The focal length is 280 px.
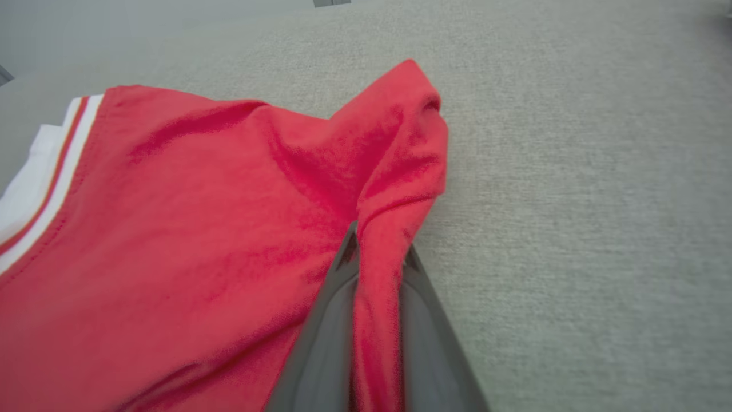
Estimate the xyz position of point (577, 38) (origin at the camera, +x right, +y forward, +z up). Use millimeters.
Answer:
(137, 175, 108)

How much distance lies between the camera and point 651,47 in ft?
0.531

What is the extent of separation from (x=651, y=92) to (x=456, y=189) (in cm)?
12.1

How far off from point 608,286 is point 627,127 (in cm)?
8.3

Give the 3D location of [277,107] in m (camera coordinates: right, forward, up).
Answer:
(-0.042, 0.133, 0.047)

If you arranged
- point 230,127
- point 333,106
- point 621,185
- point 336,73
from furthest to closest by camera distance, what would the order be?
point 336,73 → point 333,106 → point 230,127 → point 621,185

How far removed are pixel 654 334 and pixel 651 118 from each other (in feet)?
0.341

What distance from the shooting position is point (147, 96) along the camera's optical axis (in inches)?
5.97

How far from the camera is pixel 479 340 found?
0.090 metres

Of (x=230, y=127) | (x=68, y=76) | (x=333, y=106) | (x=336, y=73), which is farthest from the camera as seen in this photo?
(x=68, y=76)

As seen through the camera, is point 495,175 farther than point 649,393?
Yes

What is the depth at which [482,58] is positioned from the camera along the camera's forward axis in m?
0.173

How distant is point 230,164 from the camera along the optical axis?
0.420 ft

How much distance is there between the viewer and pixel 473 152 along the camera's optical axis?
13.0 cm

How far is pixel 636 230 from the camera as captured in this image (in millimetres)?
100

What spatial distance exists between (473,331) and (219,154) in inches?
5.06

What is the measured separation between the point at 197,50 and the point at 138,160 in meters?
0.186

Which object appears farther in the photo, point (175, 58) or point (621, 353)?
point (175, 58)

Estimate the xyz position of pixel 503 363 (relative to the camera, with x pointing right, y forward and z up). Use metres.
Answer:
(0.043, 0.086, -0.049)

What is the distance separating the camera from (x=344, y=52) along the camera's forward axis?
0.667ft

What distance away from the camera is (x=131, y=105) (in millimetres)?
147

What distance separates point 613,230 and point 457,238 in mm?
57

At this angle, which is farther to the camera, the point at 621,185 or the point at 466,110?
the point at 466,110
